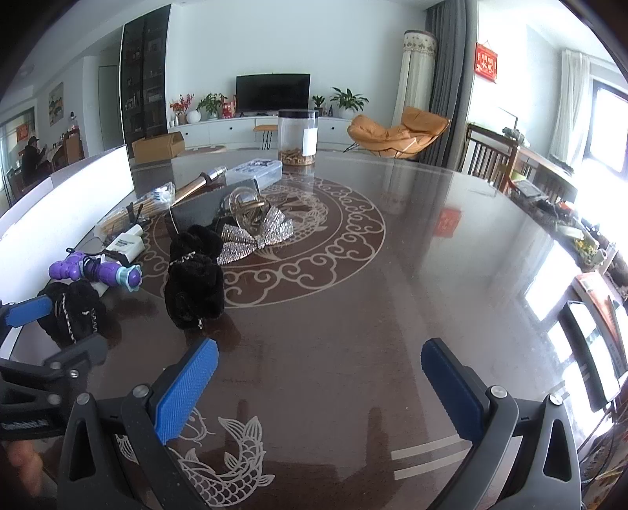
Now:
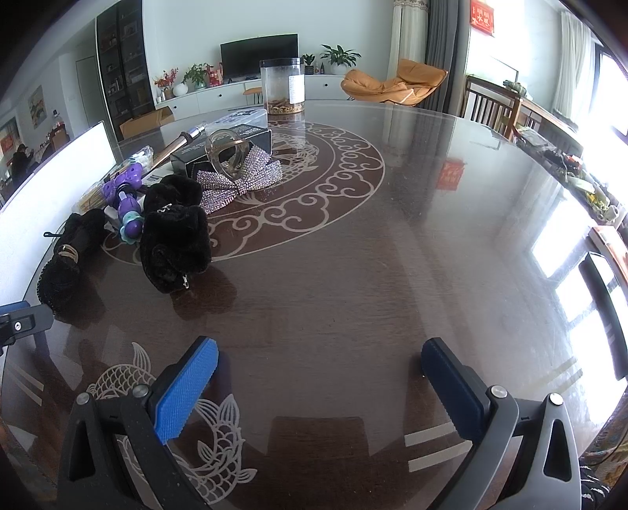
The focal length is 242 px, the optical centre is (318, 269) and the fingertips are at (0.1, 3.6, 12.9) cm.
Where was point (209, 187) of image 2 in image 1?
[232, 239]
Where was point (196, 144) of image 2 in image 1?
[214, 187]
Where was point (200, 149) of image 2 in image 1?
[218, 193]
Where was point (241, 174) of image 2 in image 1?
[260, 231]
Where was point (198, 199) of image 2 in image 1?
[220, 249]
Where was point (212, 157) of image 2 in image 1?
[236, 214]
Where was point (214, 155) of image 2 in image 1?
[238, 213]
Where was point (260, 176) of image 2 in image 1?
[276, 233]
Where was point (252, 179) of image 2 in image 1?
[270, 236]
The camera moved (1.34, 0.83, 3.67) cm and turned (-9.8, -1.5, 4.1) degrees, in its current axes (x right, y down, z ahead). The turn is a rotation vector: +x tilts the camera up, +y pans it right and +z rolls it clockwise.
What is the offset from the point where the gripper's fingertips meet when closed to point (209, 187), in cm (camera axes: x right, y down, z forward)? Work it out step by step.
Same point in image 1: (232, 239)
Lens distortion: too large to triangulate
Depth by eye ≈ 17.7 cm
Right of the camera ≈ -9.0 cm
Down from the camera ≈ -6.8 cm
Offset = (right, down, depth) - fingertips = (-9.0, -6.8, 17.7) - (0.1, 3.6, 12.9) = (-9.1, -10.4, 4.8) cm
Between the fingers? no
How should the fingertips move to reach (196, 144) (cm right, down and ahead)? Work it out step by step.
Same point in image 1: (214, 187)
Lens distortion: too large to triangulate
Depth by eye ≈ 21.6 cm
Right of the camera ≈ -13.5 cm
Down from the camera ≈ -13.9 cm
Offset = (right, down, depth) - fingertips = (-13.5, -13.9, 21.6) - (0.1, 3.6, 12.9) = (-13.6, -17.5, 8.7) cm
Between the fingers? no
